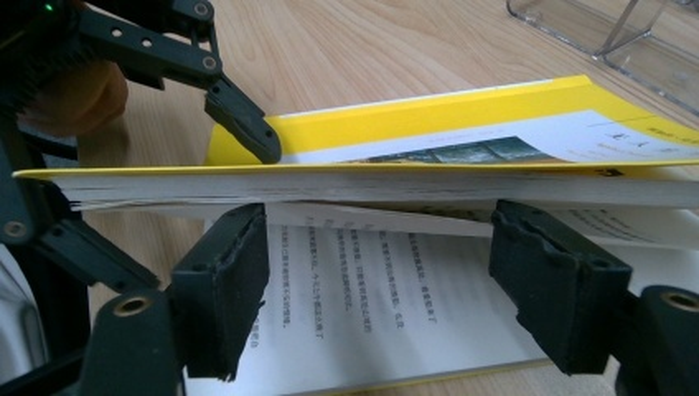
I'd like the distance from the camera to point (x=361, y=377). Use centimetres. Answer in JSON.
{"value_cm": 14.4}
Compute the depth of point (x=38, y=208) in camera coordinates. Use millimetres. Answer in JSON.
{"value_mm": 121}
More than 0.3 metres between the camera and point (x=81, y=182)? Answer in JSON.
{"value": false}
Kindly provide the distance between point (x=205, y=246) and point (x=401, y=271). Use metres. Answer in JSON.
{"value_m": 0.112}
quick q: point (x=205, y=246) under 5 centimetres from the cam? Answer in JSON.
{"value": false}
